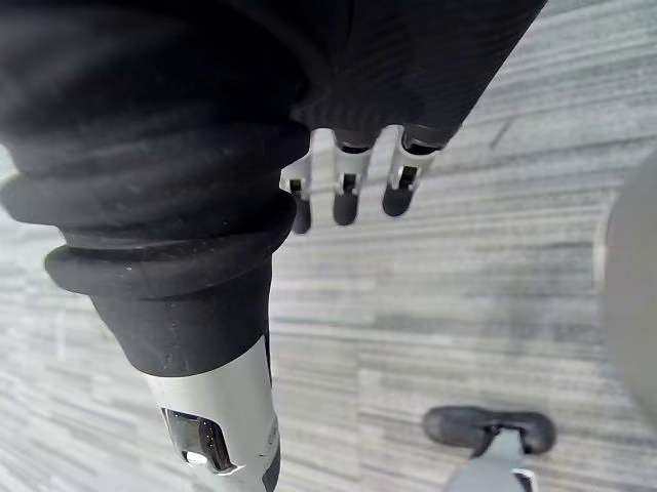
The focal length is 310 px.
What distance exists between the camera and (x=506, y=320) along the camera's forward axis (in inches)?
18.83

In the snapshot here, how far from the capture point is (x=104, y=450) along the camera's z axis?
111.6cm

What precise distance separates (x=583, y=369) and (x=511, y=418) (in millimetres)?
126

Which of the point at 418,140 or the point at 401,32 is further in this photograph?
the point at 418,140

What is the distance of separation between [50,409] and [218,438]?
1905mm

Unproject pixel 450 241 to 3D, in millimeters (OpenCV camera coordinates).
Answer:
(217, -27, 518)

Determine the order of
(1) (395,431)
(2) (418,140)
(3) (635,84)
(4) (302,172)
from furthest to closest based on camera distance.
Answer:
(1) (395,431) → (3) (635,84) → (4) (302,172) → (2) (418,140)

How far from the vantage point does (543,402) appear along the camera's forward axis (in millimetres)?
454

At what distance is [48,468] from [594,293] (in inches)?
84.99

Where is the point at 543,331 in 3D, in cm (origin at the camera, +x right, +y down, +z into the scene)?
(33.0, 11.1, 45.5)

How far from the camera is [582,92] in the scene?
1.429 ft

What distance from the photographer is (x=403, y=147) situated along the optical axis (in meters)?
0.137

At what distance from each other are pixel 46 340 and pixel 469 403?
178.6cm

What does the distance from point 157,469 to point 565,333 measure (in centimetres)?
112.5

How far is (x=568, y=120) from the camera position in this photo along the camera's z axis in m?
0.444

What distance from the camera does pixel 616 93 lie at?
416 mm

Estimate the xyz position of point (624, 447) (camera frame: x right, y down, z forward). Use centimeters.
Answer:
(41.4, 26.1, 40.5)

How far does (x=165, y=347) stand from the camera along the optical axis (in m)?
0.062

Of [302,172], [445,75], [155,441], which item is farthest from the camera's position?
[155,441]

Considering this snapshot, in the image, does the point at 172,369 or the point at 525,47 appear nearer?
the point at 172,369

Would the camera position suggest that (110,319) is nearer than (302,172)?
Yes

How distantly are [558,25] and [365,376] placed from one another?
0.654 meters

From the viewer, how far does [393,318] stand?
22.15 inches
